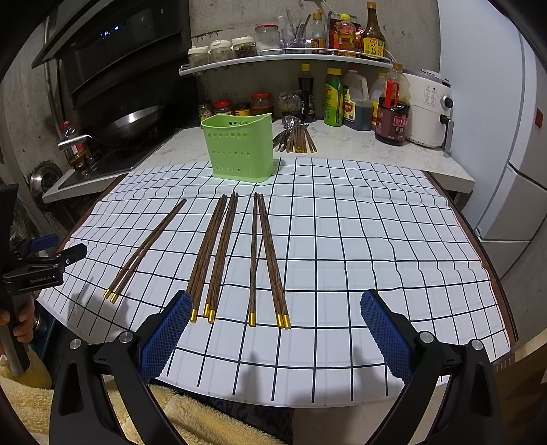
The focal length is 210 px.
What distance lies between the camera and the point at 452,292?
218 millimetres

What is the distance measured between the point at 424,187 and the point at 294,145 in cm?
37.6

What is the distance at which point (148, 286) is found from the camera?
26.2 centimetres

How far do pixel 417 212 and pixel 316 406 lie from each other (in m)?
0.372

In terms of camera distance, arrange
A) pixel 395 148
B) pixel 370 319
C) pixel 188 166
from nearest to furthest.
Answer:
pixel 370 319
pixel 188 166
pixel 395 148

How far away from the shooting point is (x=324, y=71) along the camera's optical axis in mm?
624

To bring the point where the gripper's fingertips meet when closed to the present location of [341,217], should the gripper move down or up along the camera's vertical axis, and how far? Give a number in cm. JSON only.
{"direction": "up", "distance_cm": 6.4}

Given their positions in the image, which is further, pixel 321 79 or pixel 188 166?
pixel 321 79

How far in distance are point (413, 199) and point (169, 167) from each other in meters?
0.637

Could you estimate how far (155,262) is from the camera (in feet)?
0.965

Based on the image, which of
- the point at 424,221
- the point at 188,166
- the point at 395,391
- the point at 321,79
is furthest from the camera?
the point at 321,79

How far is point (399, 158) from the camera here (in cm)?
52.4

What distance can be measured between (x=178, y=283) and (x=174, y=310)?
206 mm

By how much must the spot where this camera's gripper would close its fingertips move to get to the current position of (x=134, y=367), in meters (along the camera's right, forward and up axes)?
(-0.048, -0.082, -0.007)

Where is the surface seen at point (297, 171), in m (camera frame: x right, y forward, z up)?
(0.048, 0.464, 0.142)

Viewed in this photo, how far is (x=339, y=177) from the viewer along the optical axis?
0.440 meters

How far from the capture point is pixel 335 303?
0.776 ft

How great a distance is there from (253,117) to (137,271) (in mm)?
383

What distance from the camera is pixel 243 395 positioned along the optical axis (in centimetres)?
16.6

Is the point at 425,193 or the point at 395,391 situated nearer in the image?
the point at 395,391

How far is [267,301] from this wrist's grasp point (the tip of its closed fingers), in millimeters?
125

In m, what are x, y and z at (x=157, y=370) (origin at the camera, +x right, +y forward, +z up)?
(-0.047, 0.061, -0.054)

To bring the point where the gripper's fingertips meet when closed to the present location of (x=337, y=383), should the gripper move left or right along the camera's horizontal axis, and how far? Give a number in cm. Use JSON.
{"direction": "right", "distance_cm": 6.2}

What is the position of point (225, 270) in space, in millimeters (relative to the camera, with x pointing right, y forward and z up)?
(-69, 280, -49)

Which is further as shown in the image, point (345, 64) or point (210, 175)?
point (345, 64)

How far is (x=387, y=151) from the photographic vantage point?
559 millimetres

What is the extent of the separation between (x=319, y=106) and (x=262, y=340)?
85.4cm
